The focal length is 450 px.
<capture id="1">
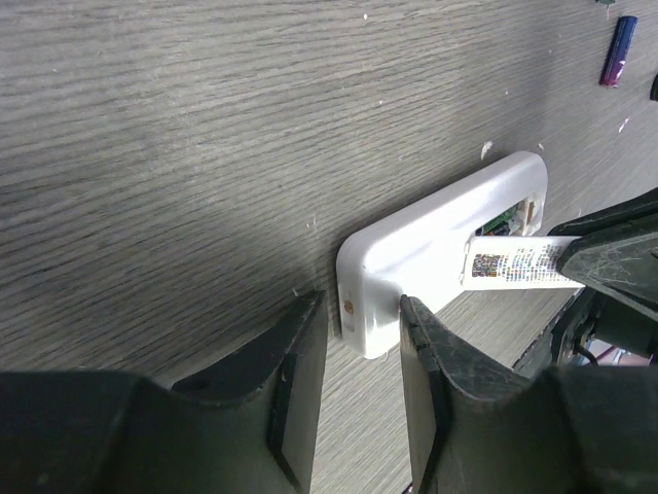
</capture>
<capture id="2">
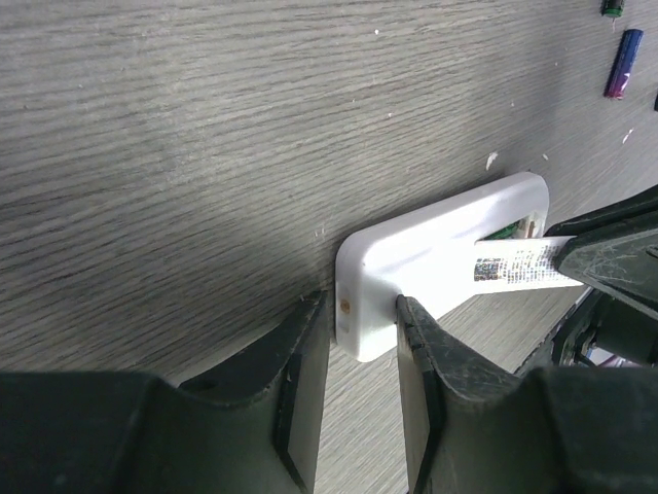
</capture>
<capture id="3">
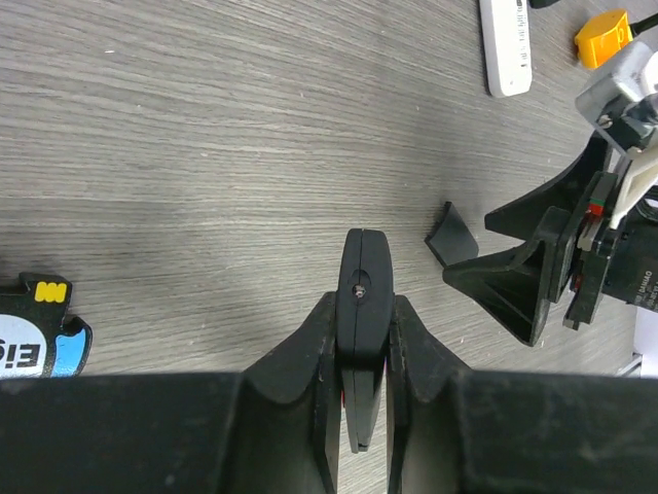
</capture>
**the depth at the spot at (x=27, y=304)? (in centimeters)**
15.9

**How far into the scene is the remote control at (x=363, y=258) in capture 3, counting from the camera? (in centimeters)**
11.3

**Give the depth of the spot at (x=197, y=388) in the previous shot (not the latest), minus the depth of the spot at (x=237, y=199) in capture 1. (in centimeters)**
-4.5

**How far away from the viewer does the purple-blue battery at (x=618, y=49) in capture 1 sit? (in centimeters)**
26.6

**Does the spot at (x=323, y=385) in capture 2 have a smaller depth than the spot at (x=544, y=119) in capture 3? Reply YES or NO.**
YES.

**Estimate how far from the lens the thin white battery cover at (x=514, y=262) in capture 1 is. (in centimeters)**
17.6

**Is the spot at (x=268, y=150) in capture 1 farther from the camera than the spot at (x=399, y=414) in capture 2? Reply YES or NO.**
NO.

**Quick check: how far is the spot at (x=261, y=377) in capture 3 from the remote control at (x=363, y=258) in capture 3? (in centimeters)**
4.3

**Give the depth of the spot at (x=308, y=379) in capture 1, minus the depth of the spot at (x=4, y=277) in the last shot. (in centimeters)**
-6.9

